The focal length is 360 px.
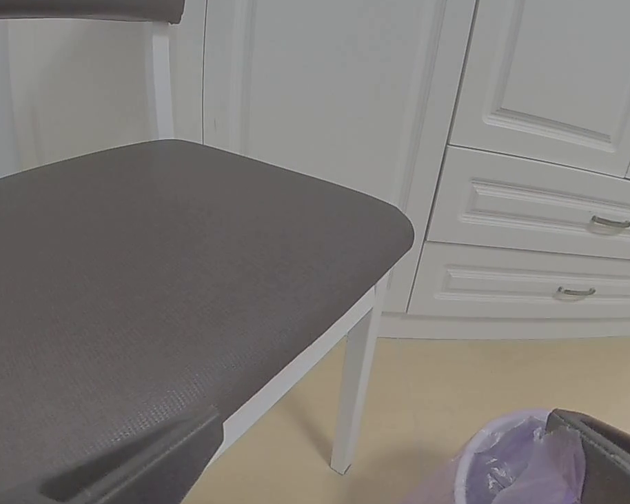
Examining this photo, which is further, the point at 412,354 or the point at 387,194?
the point at 412,354

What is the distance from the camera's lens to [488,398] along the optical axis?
63.4 centimetres

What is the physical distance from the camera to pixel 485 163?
551mm

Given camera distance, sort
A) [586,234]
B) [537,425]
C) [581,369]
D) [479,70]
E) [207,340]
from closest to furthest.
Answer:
[207,340], [537,425], [479,70], [586,234], [581,369]

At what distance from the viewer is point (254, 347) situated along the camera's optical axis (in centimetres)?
16.2

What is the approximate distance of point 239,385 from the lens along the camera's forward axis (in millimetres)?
153

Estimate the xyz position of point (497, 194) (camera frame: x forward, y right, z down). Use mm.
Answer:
(579, 323, -103)

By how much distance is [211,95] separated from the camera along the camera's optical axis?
53.2cm

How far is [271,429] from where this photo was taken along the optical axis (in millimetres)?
581

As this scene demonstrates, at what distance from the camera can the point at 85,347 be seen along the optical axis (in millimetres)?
142

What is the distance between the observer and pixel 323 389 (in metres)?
0.66

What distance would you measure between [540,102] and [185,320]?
0.61 m

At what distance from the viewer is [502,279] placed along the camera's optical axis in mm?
676

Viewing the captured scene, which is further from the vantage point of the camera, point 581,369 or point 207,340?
point 581,369

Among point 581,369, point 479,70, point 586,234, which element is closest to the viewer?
point 479,70

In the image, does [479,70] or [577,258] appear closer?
[479,70]

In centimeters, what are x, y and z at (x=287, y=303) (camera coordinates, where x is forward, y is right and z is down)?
(18.5, -1.4, 2.6)

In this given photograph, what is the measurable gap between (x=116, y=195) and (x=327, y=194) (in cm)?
17.9

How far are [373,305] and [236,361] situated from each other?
20.2 centimetres

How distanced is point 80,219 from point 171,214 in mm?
67

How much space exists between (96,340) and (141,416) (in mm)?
45

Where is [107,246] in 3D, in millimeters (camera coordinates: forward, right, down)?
(213, -130, -3)

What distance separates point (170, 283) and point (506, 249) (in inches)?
25.19
